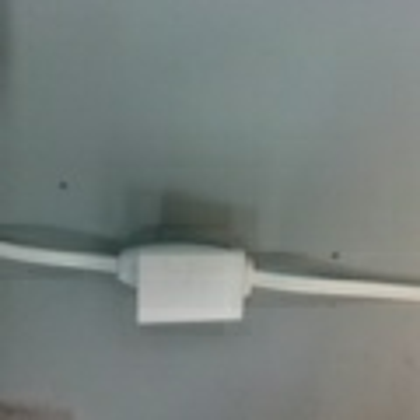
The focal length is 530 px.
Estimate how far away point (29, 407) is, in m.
0.261
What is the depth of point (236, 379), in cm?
25.7
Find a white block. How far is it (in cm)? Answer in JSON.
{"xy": [176, 285], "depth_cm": 21.3}
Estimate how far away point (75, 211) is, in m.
0.232
